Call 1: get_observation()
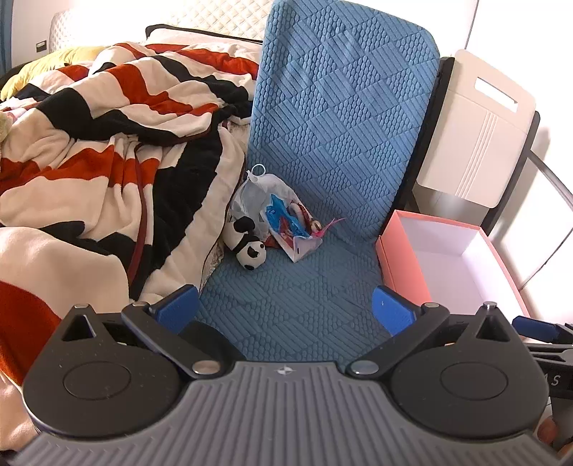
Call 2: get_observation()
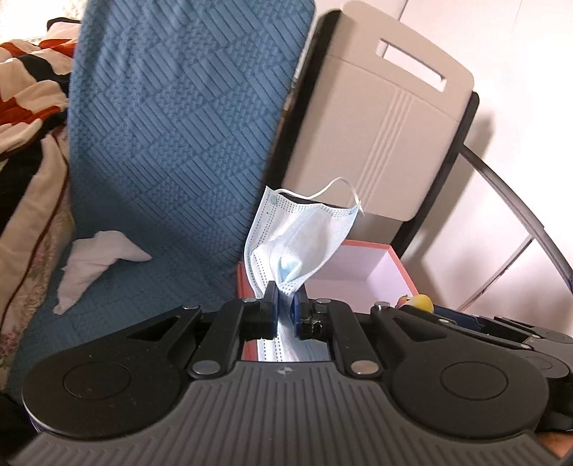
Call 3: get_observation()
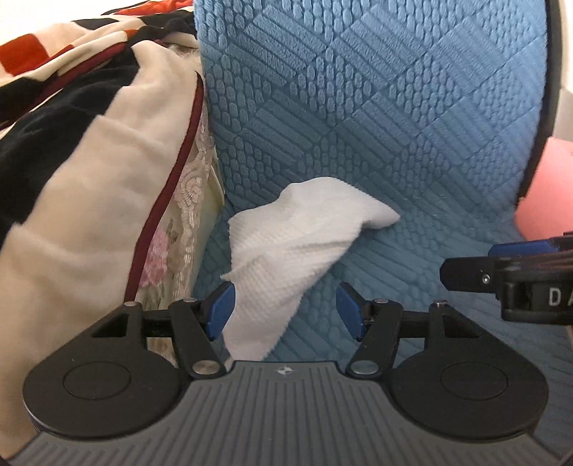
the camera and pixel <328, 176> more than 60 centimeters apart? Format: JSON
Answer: {"result": false}
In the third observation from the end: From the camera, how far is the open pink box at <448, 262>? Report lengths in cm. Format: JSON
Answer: {"result_cm": 66.2}
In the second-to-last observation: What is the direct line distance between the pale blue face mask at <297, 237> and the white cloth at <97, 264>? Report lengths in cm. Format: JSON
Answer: {"result_cm": 37.9}
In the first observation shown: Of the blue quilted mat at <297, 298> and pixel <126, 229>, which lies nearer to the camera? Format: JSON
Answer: {"result": "pixel <126, 229>"}
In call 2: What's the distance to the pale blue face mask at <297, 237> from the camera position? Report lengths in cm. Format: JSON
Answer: {"result_cm": 16.7}
